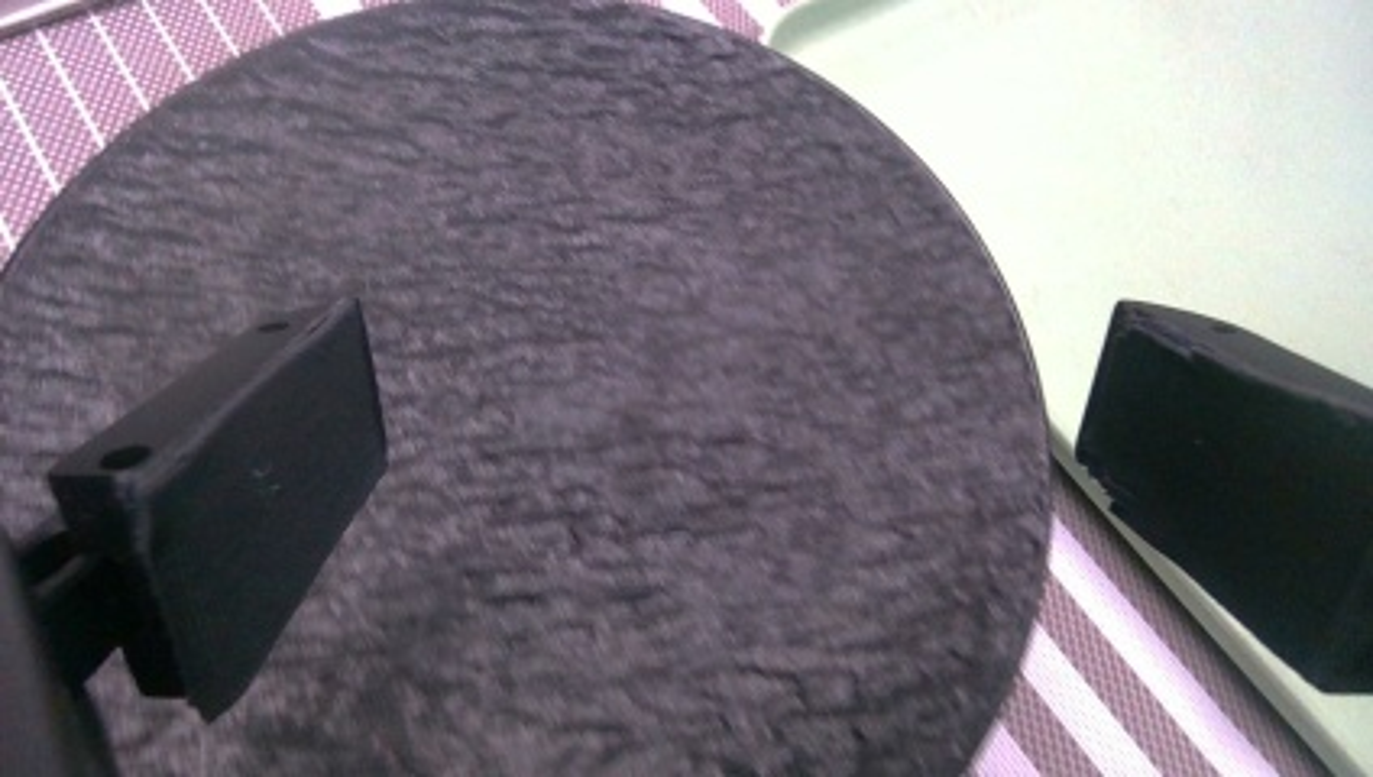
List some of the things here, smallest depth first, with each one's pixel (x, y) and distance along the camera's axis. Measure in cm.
- round dark slate plate: [717, 425]; 15.4 cm
- striped placemat: [1115, 678]; 15.6 cm
- pale green tray: [1209, 157]; 22.2 cm

